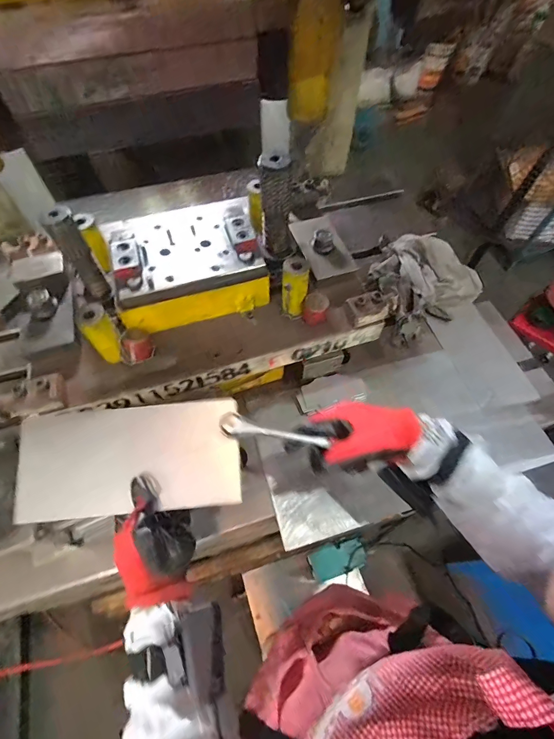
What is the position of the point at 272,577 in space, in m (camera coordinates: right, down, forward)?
(-0.017, 0.713, 1.212)

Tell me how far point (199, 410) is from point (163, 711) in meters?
0.277

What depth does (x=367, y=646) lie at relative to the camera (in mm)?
431

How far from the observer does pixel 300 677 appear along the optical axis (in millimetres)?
447

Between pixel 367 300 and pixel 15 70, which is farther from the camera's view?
pixel 367 300

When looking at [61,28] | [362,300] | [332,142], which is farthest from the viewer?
[332,142]

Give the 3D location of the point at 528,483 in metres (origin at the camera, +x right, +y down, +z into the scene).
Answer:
(0.272, 0.123, 0.384)

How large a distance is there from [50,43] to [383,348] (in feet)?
2.111

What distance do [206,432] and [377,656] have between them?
1.077 feet

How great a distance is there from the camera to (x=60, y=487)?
16.74 inches

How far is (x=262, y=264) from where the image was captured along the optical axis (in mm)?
544

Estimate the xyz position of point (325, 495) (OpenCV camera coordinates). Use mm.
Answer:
(79, 208, 584)

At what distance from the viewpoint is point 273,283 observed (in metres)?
0.603

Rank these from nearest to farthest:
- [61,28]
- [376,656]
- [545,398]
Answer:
[61,28], [376,656], [545,398]

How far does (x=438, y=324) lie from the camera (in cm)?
76.4

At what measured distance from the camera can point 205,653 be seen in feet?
1.006

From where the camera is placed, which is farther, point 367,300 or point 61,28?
point 367,300

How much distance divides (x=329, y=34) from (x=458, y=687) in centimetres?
48.1

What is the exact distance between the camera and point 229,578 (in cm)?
119.2

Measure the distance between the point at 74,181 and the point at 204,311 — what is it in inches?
65.86

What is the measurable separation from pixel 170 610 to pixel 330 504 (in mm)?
302

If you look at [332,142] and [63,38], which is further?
[332,142]

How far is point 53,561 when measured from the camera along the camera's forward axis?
0.551 meters
